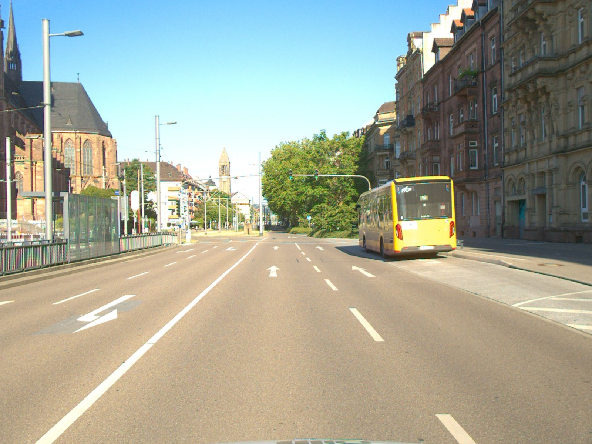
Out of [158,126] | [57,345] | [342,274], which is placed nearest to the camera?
[57,345]

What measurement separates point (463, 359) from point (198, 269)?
614 inches

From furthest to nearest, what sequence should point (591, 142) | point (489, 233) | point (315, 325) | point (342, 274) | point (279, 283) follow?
1. point (489, 233)
2. point (591, 142)
3. point (342, 274)
4. point (279, 283)
5. point (315, 325)

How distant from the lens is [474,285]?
14.7m

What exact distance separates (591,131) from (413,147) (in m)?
39.3

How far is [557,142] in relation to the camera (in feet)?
110

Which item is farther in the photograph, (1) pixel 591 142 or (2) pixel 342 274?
(1) pixel 591 142

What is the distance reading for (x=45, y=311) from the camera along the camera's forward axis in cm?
1156

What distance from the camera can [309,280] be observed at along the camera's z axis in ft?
54.1

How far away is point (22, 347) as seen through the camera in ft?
26.2

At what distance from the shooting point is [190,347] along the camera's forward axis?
7.46m

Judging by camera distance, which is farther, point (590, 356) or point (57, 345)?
point (57, 345)

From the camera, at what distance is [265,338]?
26.8 feet

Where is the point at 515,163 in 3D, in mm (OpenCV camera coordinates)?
(14554, -3712, 39730)

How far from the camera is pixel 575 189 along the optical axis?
32668 mm

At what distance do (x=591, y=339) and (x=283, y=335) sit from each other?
13.5 ft

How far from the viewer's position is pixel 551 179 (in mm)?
34656

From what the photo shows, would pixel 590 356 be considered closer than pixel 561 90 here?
Yes

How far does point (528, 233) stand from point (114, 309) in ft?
104

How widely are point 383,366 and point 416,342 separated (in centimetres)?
143

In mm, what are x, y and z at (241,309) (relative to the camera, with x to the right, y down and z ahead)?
(-981, 1500, 10718)

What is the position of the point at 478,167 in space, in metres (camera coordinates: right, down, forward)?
(14.19, -4.02, 46.47)

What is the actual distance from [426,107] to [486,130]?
1897 cm
